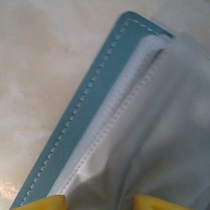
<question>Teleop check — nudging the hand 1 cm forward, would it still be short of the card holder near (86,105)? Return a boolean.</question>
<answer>true</answer>
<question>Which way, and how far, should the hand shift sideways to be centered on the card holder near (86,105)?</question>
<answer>0.5 cm to the left</answer>
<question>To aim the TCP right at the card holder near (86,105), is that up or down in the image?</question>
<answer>up</answer>
